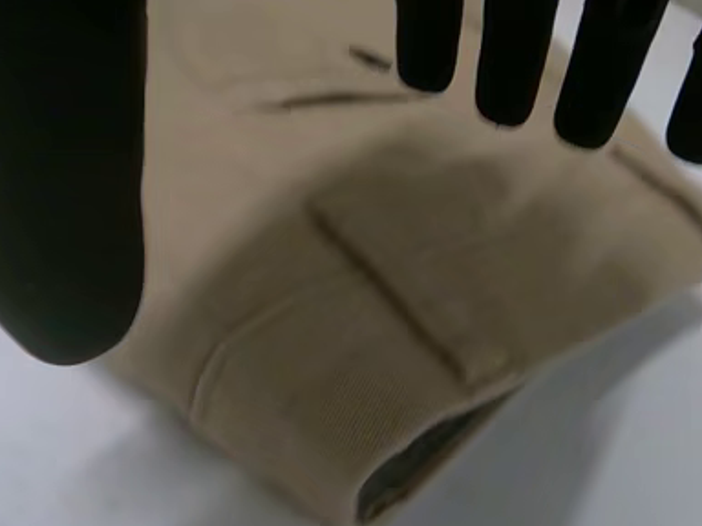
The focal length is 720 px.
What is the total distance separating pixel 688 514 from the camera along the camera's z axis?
7.07 inches

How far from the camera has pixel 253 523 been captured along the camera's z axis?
0.148 m

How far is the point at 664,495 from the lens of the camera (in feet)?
0.598

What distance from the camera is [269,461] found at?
0.157 metres

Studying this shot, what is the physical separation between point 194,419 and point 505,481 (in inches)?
2.99

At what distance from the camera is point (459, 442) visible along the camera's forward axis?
7.01 inches

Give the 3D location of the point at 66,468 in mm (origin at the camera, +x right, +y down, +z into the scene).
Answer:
(-58, 42, 148)

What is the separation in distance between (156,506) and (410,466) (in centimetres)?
5.8

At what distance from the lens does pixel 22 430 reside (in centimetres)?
15.2

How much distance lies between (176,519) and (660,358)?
0.159 metres

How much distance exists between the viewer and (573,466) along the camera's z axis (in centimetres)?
18.2

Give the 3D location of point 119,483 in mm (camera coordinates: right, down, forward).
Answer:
(-47, 45, 148)

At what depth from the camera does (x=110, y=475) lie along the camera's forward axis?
14.9cm

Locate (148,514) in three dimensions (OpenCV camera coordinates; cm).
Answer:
(-4.0, 5.1, 14.4)

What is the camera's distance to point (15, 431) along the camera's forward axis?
0.151 meters

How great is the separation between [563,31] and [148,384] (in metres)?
0.366
